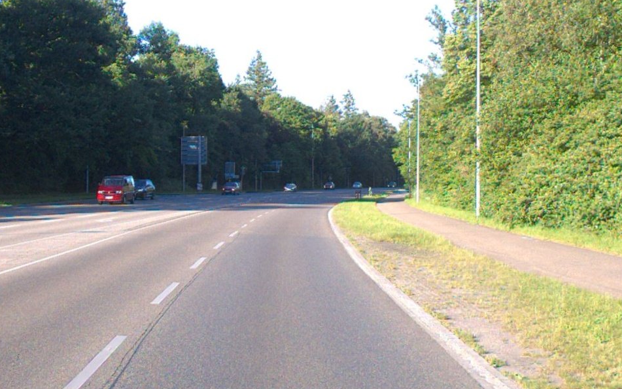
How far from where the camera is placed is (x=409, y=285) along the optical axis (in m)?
18.0

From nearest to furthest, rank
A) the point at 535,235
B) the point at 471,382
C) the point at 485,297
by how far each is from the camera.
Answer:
the point at 471,382, the point at 485,297, the point at 535,235

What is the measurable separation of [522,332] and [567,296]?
4.46 m

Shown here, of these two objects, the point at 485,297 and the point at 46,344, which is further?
the point at 485,297

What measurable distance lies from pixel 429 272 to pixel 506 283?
8.94ft

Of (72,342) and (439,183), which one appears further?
(439,183)

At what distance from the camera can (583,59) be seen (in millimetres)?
41962

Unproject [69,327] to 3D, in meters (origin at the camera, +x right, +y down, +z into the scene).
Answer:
(-2.69, 1.40, 11.56)

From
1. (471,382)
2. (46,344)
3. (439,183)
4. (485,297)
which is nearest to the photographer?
(471,382)

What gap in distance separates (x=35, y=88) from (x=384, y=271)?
5800cm

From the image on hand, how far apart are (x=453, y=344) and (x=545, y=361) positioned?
3.73 ft

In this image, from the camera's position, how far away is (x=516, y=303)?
1521 cm

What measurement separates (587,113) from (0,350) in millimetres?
30254

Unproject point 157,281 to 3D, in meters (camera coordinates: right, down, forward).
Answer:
(-2.53, 1.36, 17.23)

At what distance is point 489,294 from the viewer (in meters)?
17.0

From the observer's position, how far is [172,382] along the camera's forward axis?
8.53 m

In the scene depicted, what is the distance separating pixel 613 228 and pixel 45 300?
18.2m

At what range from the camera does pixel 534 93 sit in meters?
39.3

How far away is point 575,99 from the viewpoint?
37936 millimetres

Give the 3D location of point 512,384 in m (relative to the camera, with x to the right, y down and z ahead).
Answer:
(1.67, 1.51, 9.05)

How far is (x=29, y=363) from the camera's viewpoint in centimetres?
916

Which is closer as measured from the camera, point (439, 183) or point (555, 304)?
point (555, 304)

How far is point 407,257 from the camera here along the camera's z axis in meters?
25.8
